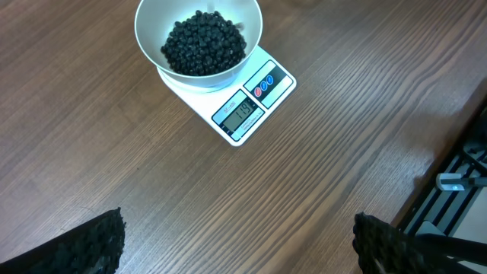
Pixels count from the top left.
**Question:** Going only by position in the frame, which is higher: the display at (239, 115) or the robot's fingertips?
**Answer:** The display at (239, 115).

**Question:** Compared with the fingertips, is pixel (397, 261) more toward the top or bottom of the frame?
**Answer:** Bottom.

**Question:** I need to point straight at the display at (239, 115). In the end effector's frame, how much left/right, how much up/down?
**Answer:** 0.8 centimetres left; 6.4 centimetres down.

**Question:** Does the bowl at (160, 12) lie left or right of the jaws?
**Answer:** Left.

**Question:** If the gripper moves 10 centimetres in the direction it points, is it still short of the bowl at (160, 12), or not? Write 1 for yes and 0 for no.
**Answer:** 1

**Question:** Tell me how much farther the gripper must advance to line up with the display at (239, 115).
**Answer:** 28.7 centimetres.

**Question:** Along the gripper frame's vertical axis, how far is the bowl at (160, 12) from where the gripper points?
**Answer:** 7.9 centimetres up.

